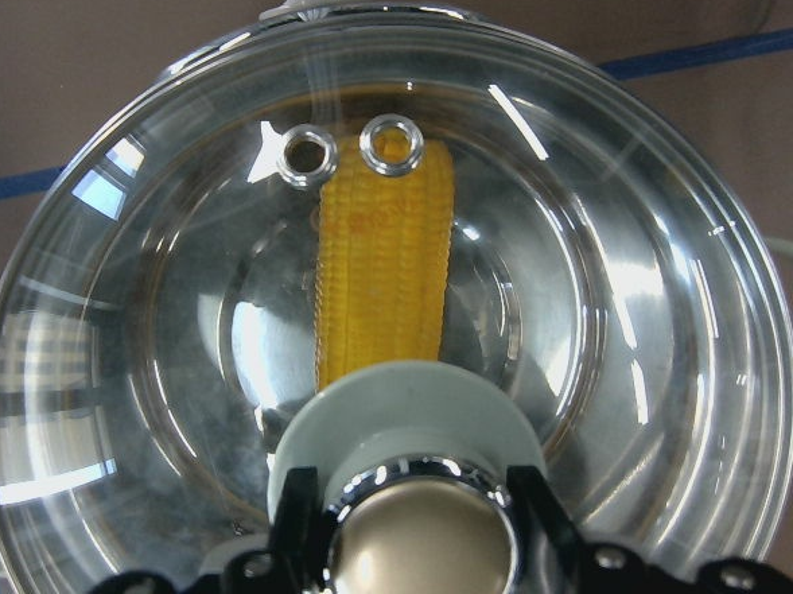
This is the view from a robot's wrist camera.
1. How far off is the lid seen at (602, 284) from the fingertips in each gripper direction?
right: 80mm, up: 45mm, forward: 87mm
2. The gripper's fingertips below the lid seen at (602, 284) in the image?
yes
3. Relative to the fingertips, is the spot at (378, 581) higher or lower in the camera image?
lower
